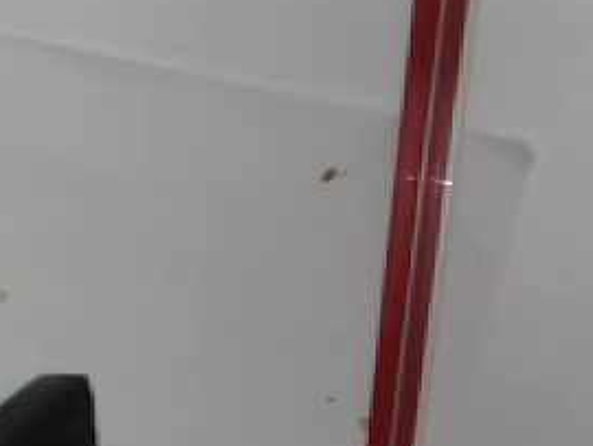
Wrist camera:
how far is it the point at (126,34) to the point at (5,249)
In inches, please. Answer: about 2 inches
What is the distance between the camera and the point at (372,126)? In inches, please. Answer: about 8 inches
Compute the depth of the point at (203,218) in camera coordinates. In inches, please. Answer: about 9 inches
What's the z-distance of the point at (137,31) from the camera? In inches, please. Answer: about 8 inches
